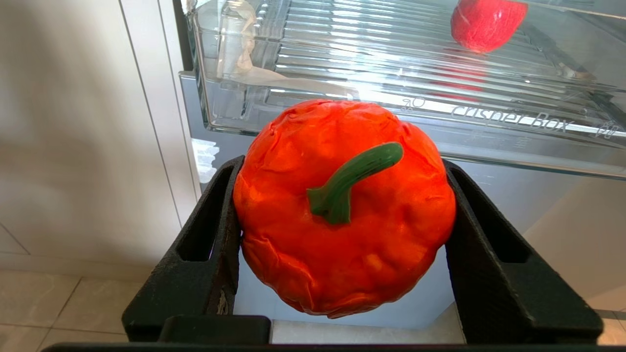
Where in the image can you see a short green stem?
(342,205)

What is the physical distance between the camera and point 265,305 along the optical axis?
940 millimetres

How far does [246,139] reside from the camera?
50.8cm

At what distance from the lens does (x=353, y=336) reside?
0.972 m

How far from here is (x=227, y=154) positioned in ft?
1.728

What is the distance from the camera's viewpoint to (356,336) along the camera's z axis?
973mm
